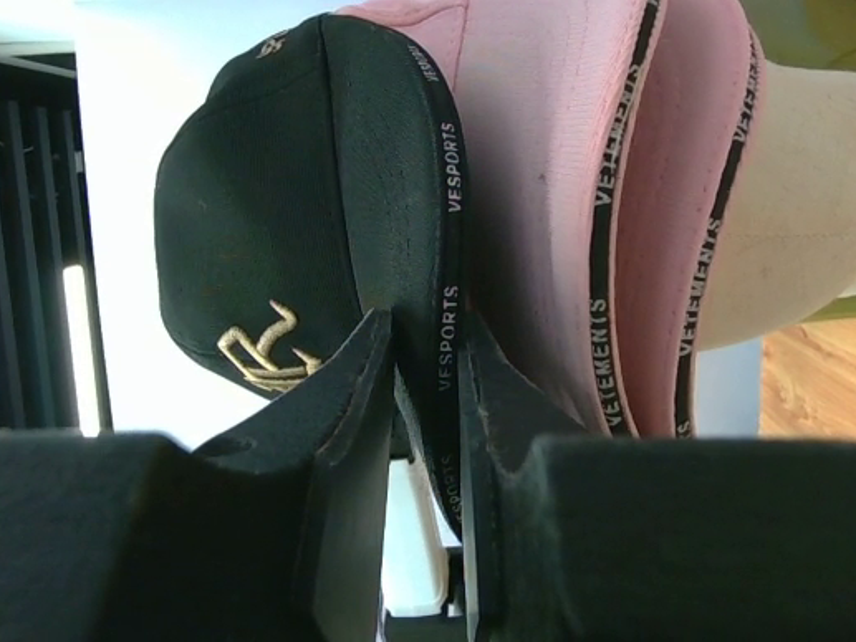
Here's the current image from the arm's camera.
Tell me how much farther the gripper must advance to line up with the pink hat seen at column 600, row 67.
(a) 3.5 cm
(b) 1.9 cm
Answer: (a) 3.5 cm
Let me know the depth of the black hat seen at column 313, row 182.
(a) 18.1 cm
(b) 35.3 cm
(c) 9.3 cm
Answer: (a) 18.1 cm
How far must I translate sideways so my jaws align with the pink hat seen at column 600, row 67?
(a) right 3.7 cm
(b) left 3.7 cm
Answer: (a) right 3.7 cm
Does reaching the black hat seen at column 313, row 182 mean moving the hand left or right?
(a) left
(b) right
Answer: (a) left
